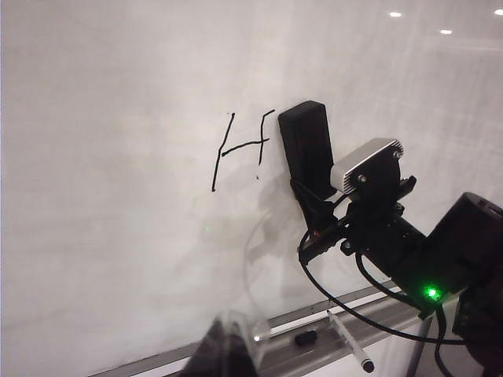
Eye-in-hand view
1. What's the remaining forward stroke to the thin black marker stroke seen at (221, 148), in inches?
About 11.3 inches, forward only.
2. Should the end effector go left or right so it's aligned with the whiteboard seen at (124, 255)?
From what I can see, left.
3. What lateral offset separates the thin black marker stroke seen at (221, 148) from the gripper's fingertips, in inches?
Maybe 1.3 inches to the left.
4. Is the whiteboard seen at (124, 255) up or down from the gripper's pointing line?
You'd move down.
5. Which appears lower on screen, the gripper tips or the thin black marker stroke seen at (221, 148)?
The gripper tips are lower in the 2D image.
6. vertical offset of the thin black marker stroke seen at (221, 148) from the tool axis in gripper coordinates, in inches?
Move 2.6 inches down.
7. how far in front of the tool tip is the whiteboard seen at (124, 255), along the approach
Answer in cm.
It's 21.9 centimetres.
